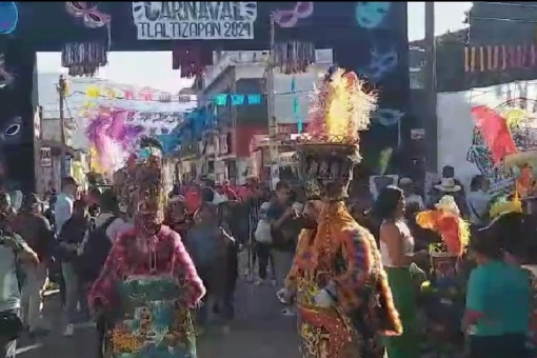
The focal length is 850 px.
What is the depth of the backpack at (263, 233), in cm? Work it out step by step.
Edges: (263, 218), (263, 243)
Actual span ≈ 26.8 cm
Apparent span = 243 − 218 = 25 px
Distance from the camera = focal length × actual span ÷ apparent span = 850 × 26.8 ÷ 25 = 911.2 cm
